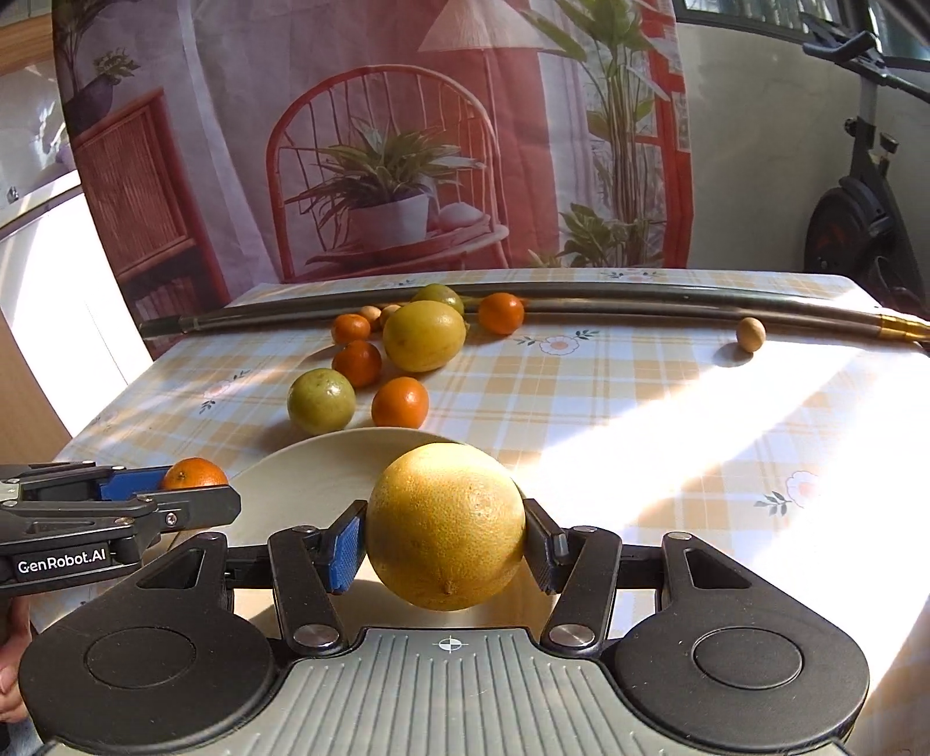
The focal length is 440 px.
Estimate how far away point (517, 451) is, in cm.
25.4
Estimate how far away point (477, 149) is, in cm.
68.1
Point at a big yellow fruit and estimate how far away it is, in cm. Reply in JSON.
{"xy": [445, 527], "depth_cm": 10.8}
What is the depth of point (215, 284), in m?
0.675
